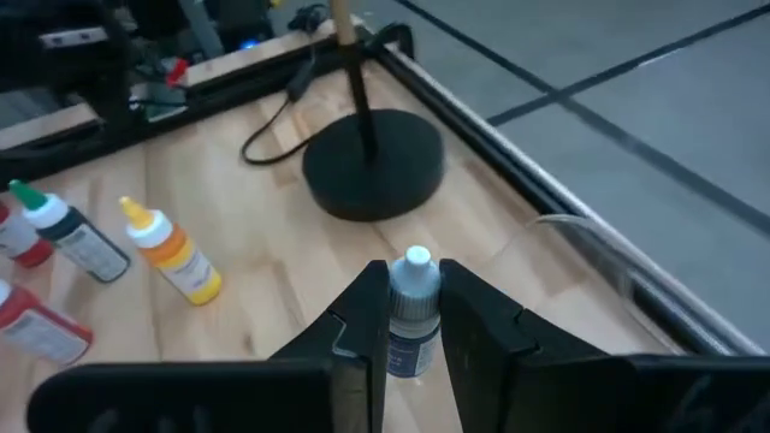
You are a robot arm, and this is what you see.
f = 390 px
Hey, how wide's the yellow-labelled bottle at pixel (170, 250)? 3.2 cm
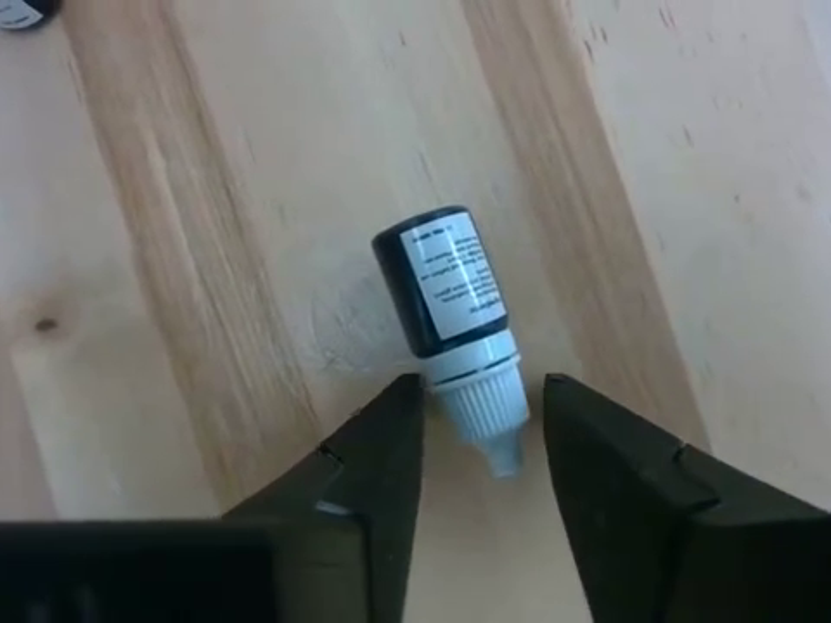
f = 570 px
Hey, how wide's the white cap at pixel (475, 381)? 1.3 cm
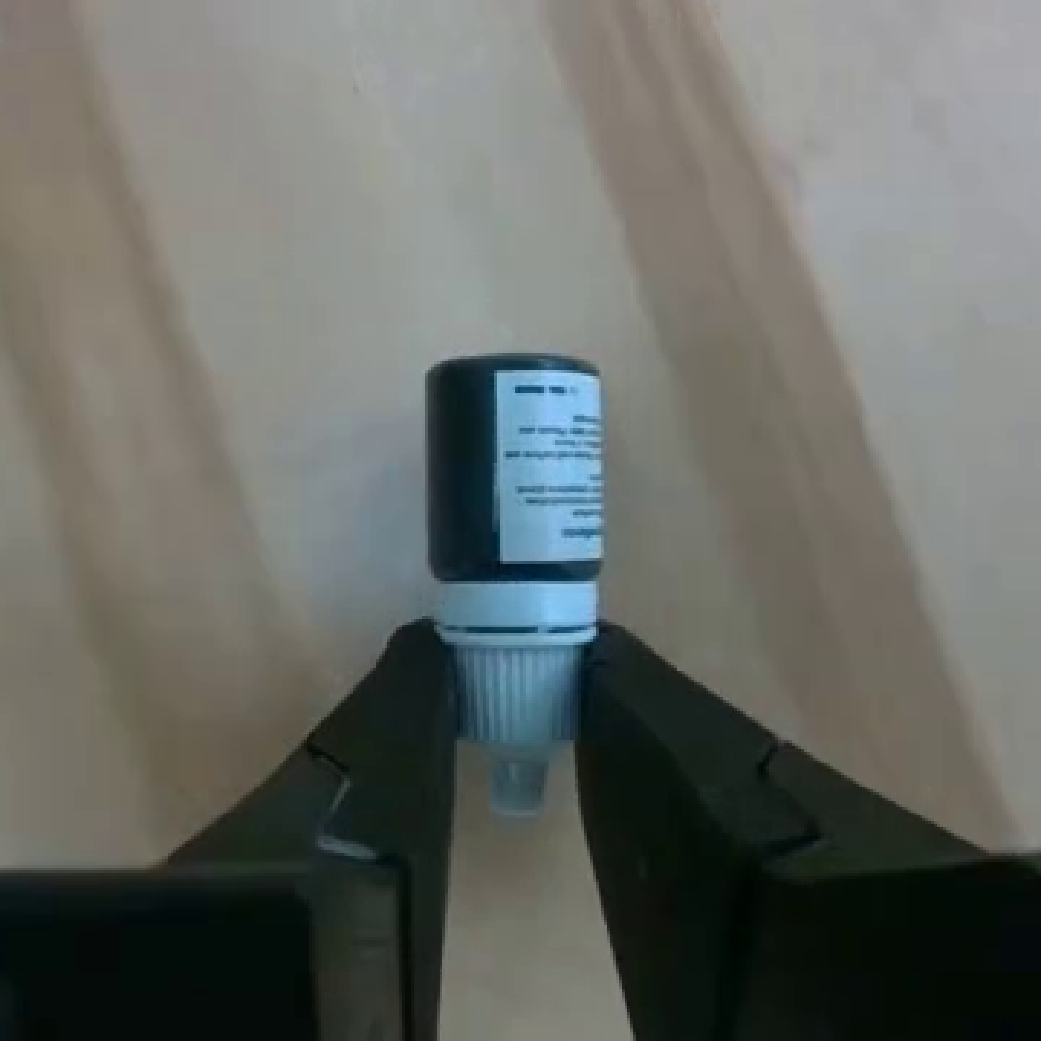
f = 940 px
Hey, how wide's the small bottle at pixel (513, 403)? 1.6 cm
